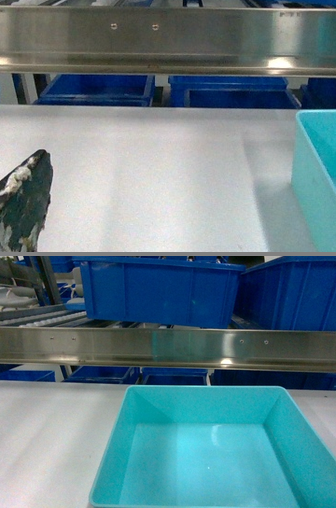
How far left or right should I steer the arm to line up with the stainless-steel rack at pixel (151,35)? In cm, please. Format: JSON Use signs: + is right.
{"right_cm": -4.2}

What's the distance from my viewpoint to the stainless-steel rack at pixel (151,35)? In cm, please. Format: JSON
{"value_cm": 52.5}

